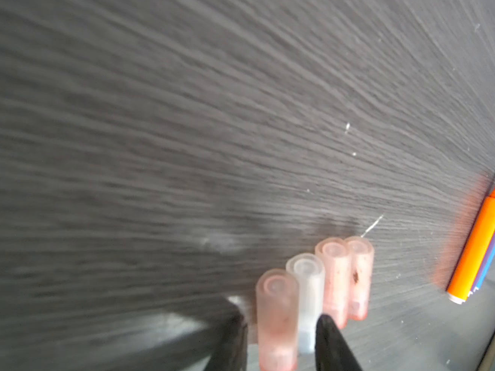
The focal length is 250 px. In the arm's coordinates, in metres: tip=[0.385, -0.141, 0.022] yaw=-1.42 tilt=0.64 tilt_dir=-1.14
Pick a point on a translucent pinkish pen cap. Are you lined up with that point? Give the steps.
Translucent pinkish pen cap: at (276, 287)
Where the gripper would land if lowered vertically: (277, 333)
Offset right in the picture ≈ 0.000 m
Offset up in the picture ≈ 0.019 m
Picture right, in the arm's axes = (cos(yaw), sin(yaw)) = (cos(-1.42), sin(-1.42)) = (0.150, -0.989)
Picture up, in the arm's axes = (-sin(yaw), cos(yaw)) = (0.989, 0.150)
Move = offset right * picture right + offset up * picture up = 0.000 * (0.150, -0.989) + 0.019 * (0.989, 0.150) = (0.019, 0.003) m
Goal = tip + move = (0.385, -0.141) + (0.019, 0.003) = (0.404, -0.138) m
Length of the move = sqrt(0.019^2 + 0.003^2) = 0.019 m
Lined up (within 0.02 m)? 0.019 < 0.02, so yes
